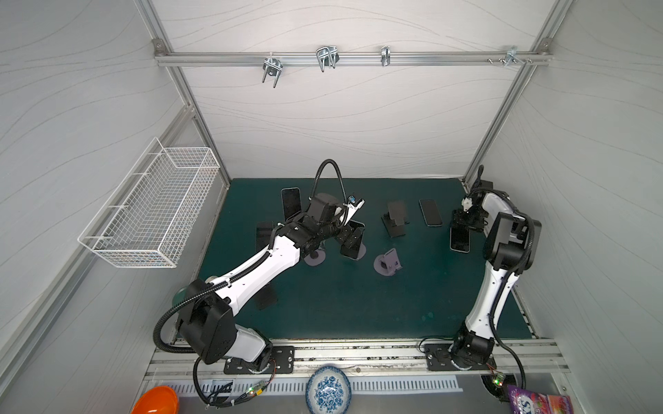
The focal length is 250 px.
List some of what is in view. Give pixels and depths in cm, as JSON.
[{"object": "teal phone", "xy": [431, 211], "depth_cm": 111.9}, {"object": "black stand", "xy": [268, 296], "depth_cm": 87.3}, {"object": "teal phone", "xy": [347, 248], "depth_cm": 73.2}, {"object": "white wire basket", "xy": [147, 222], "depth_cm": 69.3}, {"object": "purple phone", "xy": [290, 196], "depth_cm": 97.9}, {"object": "orange plastic bowl", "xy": [161, 399], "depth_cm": 66.6}]
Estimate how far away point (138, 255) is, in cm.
56.2
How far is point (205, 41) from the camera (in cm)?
80.4
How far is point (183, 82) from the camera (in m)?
0.88
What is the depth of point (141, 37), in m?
0.74
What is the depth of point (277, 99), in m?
0.95
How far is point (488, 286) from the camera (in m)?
0.64
